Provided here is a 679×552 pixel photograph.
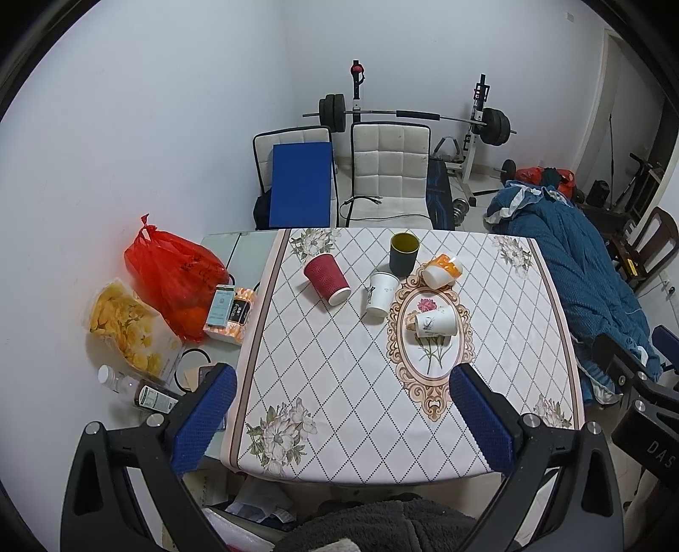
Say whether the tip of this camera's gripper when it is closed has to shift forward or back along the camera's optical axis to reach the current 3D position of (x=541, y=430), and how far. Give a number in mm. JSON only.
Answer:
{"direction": "back", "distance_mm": 70}

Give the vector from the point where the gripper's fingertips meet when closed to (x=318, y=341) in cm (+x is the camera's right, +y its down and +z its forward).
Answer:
(-5.6, 9.1, 48.0)

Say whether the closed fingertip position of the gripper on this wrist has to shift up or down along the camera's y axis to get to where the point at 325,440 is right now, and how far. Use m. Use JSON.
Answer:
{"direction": "down", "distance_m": 0.280}

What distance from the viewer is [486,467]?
403mm

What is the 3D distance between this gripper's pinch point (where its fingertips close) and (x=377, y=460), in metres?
0.450

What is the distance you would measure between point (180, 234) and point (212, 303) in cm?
31.1

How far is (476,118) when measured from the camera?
5.339ft

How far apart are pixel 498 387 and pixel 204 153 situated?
1.162m

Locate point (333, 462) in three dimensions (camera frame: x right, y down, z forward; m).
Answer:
(-0.019, 0.353, 0.449)

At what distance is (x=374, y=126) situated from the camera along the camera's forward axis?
112.1 cm

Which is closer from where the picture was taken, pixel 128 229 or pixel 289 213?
pixel 128 229

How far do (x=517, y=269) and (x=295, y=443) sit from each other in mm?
786

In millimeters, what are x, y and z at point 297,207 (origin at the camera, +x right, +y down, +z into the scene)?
(-219, -386, 1204)

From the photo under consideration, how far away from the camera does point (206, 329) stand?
58.4 centimetres

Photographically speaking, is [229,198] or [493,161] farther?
[493,161]

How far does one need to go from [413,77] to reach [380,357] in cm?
218.2

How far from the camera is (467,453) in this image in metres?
0.430

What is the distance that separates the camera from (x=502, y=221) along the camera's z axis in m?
1.637

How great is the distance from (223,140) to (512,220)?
72.26 inches

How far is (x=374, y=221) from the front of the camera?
1.283 meters

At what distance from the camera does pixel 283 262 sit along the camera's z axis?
758 millimetres

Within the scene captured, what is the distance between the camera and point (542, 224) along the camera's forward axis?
1.361 meters

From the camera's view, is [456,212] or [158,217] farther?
[456,212]

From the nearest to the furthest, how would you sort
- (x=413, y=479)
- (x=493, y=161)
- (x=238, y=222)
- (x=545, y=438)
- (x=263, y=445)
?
(x=545, y=438), (x=413, y=479), (x=263, y=445), (x=238, y=222), (x=493, y=161)

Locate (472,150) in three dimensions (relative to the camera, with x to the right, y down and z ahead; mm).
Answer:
(1149, -1220, 1881)

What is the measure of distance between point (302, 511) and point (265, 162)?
174.0 centimetres

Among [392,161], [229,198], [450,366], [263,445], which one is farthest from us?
[392,161]
